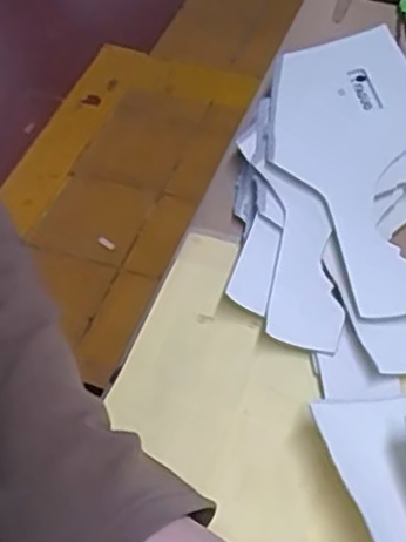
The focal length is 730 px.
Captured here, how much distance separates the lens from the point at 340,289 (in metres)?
0.36

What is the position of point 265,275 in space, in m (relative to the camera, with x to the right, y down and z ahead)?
(0.032, 0.002, 0.365)

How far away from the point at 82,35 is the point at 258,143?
1673 mm

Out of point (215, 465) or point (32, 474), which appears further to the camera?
point (215, 465)

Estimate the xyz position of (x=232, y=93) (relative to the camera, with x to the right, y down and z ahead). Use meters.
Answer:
(0.060, -0.349, 1.444)

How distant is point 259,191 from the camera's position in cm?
39.1

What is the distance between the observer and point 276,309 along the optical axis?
0.35 m

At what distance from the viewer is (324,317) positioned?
35.0 centimetres

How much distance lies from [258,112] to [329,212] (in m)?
0.09

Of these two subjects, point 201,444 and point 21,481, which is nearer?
point 21,481

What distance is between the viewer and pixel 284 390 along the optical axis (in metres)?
0.34

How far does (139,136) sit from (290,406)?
1.21 m

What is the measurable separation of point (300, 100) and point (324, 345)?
0.521 feet

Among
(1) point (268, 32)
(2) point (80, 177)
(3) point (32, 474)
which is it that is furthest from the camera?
(1) point (268, 32)

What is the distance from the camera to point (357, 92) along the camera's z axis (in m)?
0.43

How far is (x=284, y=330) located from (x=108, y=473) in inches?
4.70

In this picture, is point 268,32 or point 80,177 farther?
point 268,32

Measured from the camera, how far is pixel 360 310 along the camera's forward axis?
0.34 metres

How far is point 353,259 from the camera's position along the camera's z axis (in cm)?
36.1

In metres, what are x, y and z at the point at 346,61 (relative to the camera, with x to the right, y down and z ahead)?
(0.087, -0.126, 0.438)

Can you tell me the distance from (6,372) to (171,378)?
0.09 meters

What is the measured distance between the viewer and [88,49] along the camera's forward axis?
185.6cm

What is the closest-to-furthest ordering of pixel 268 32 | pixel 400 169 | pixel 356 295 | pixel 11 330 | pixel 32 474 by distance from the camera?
pixel 32 474, pixel 11 330, pixel 356 295, pixel 400 169, pixel 268 32
